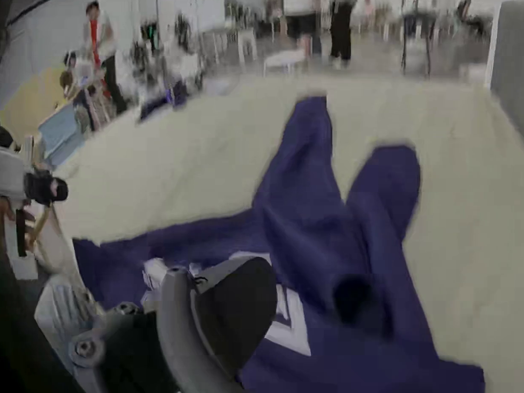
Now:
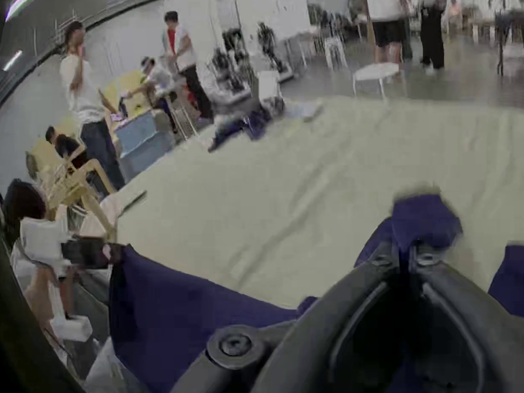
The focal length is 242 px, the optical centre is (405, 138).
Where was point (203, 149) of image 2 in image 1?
[132, 121]
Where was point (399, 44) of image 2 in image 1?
[310, 35]
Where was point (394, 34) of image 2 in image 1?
[306, 28]
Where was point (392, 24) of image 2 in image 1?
[305, 19]
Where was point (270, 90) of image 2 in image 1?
[191, 68]
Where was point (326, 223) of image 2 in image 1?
[238, 151]
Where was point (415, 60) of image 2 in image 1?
[324, 54]
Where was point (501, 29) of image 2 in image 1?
[407, 24]
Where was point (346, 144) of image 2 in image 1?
[256, 104]
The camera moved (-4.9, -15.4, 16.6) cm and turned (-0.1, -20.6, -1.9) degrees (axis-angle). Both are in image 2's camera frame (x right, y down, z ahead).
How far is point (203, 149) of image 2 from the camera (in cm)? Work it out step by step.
Same point in image 1: (132, 121)
Lens distortion: too large to triangulate
Depth ≈ 86.3 cm
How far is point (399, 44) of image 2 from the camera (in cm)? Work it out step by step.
Same point in image 1: (310, 35)
Lens distortion: too large to triangulate
Depth ≈ 278.1 cm
